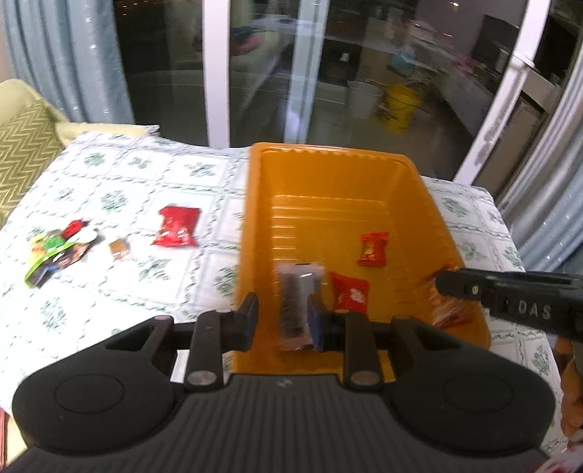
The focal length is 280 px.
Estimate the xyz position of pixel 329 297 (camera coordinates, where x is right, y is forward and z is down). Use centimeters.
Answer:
(4.0, 28.1, 6.2)

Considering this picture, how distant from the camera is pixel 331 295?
0.281m

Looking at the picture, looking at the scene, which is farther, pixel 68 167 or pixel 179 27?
pixel 179 27

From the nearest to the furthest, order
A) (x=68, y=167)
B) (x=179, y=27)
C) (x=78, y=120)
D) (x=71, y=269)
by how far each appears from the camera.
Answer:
(x=71, y=269) → (x=68, y=167) → (x=78, y=120) → (x=179, y=27)

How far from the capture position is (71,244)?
0.249 meters

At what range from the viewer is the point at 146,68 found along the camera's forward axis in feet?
3.408

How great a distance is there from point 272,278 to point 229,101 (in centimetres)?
94.5

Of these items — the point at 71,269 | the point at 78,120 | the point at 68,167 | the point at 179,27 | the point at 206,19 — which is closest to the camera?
the point at 71,269

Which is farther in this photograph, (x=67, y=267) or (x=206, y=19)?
(x=206, y=19)

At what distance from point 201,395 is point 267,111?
1166 millimetres

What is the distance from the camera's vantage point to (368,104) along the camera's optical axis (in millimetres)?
2136

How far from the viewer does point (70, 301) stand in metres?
0.232

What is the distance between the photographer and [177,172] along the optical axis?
0.383 metres

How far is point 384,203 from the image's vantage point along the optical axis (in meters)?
0.383

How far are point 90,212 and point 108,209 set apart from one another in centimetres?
3.0

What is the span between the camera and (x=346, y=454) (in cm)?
3.8

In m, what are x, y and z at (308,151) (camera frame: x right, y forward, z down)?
(0.021, 0.336, -0.106)

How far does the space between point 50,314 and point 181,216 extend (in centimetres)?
19.9

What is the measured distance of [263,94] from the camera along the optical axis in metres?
1.015

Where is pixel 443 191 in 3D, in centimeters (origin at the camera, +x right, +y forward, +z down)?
(26.8, 43.5, -7.7)

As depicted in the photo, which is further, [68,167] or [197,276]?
[68,167]

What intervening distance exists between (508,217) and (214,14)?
160.3 centimetres

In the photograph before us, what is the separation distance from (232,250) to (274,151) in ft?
0.426
